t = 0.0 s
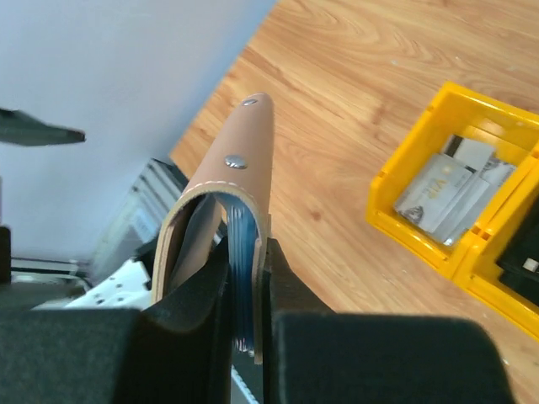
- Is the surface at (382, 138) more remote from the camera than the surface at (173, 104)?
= no
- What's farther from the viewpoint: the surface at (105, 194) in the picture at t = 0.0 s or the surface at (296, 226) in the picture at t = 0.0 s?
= surface at (105, 194) in the picture at t = 0.0 s
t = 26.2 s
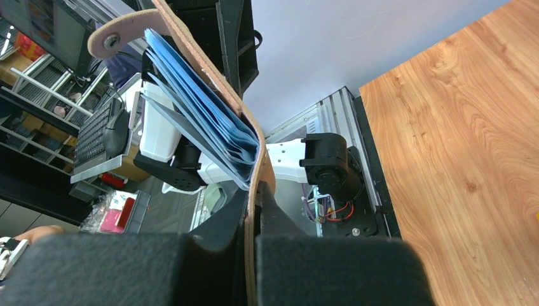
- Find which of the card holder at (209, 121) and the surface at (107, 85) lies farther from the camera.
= surface at (107, 85)
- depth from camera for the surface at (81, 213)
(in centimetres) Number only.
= 376.0
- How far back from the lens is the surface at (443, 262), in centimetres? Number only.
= 37.0
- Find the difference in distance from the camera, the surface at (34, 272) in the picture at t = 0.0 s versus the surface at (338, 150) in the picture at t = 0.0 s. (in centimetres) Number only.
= 17.1
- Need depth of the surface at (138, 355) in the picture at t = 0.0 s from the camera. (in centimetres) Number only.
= 4.2
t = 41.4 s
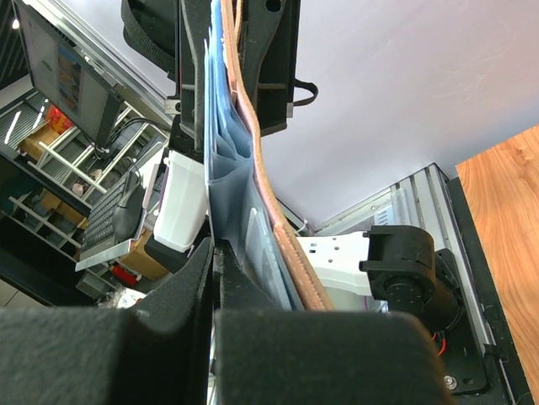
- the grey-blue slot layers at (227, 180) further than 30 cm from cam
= no
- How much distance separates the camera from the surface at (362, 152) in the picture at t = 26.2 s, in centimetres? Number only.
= 56.8
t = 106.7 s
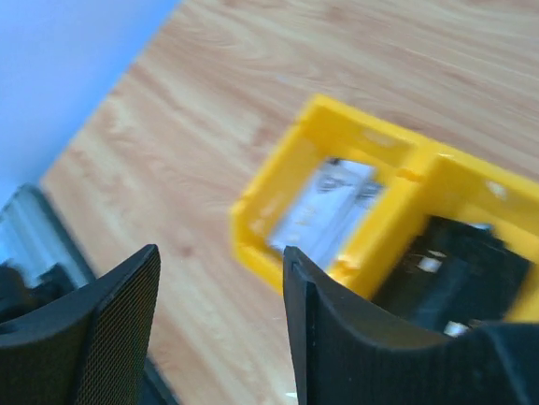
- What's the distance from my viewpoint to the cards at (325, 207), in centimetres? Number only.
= 40.9
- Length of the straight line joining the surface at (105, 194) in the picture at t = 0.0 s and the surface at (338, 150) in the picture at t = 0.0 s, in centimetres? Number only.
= 49.0
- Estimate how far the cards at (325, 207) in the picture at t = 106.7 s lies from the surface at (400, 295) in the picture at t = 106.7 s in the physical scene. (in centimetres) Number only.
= 10.8
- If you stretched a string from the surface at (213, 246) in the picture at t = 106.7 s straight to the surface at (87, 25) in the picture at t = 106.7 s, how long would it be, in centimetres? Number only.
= 42.6
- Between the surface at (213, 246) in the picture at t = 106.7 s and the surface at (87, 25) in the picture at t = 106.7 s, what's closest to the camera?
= surface at (213, 246) in the picture at t = 106.7 s
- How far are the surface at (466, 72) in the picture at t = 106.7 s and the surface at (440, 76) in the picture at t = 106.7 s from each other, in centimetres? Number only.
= 2.3
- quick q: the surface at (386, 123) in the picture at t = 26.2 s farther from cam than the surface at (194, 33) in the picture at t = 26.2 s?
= yes
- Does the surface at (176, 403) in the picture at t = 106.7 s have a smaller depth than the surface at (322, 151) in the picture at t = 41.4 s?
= yes
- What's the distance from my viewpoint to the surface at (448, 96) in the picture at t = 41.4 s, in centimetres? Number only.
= 61.3
